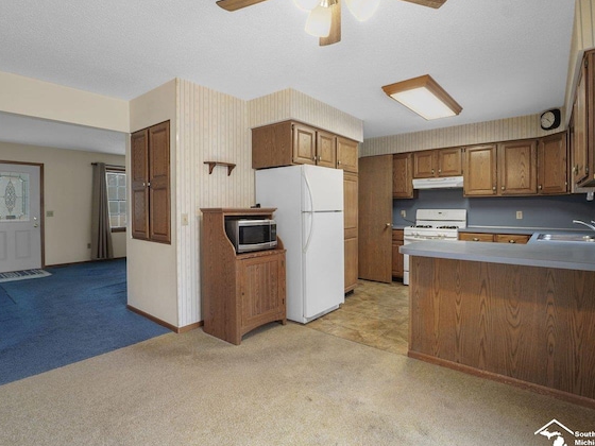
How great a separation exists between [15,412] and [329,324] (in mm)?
2459

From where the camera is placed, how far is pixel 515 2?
191 centimetres

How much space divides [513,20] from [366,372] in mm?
2590

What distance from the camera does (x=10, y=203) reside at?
5816 millimetres

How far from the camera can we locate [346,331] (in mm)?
3189

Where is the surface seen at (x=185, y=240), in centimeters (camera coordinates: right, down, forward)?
(-109, 17, 317)

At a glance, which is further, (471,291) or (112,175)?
(112,175)

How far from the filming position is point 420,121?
14.9ft

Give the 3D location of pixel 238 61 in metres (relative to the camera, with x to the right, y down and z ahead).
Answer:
(-0.48, -1.33, 2.63)

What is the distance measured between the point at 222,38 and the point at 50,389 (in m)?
2.65

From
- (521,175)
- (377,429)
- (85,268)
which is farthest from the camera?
(85,268)

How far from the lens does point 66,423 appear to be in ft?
6.08

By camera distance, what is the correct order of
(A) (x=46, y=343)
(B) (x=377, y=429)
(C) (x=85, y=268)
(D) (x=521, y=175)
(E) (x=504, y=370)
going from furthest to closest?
(C) (x=85, y=268) > (D) (x=521, y=175) > (A) (x=46, y=343) > (E) (x=504, y=370) > (B) (x=377, y=429)

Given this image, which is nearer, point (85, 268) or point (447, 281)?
point (447, 281)

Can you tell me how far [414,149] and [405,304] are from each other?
98.4 inches

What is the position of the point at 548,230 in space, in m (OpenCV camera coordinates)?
(3.36, 0.10, 4.40)

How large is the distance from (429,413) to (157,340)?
229 centimetres

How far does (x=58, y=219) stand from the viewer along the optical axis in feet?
20.9

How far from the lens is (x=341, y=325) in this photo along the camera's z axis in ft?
11.0

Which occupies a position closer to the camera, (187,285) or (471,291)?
(471,291)

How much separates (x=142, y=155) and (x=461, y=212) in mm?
4566

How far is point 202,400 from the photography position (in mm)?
2066

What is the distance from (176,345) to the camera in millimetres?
2886
